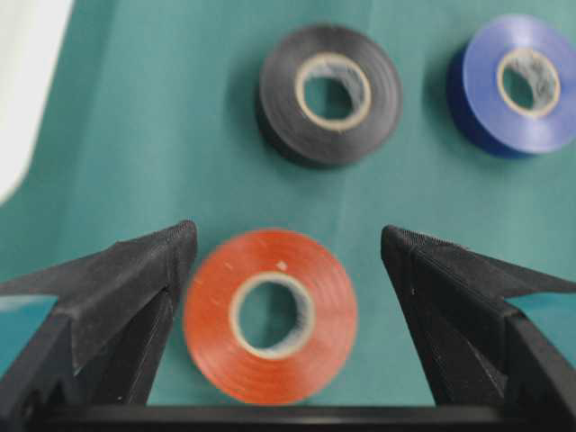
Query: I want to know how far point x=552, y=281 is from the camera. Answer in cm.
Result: ~11.1 centimeters
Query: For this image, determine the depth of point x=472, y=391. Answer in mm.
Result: ~121 millimeters
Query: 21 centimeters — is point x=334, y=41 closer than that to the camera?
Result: No
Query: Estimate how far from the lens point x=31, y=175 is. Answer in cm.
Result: ~24.6 centimeters
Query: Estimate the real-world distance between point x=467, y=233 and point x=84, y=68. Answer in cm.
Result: ~20.1 centimeters
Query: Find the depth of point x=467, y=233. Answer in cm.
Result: ~28.9 centimeters
